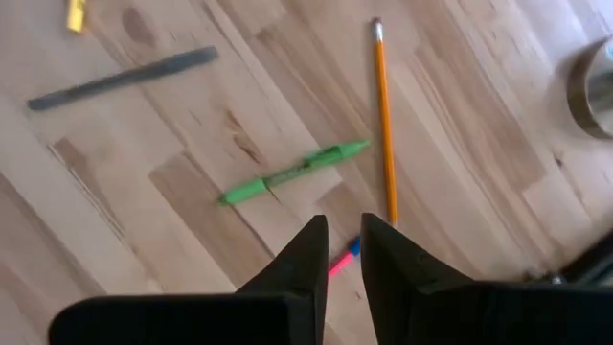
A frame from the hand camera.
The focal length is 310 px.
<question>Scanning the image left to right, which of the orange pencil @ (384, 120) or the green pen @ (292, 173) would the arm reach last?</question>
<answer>The orange pencil</answer>
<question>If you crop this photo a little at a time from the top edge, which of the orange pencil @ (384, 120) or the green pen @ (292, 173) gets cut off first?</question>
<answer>The orange pencil</answer>
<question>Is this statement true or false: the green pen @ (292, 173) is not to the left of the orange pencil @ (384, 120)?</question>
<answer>False</answer>
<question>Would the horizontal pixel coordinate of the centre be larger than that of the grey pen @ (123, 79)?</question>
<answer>Yes</answer>
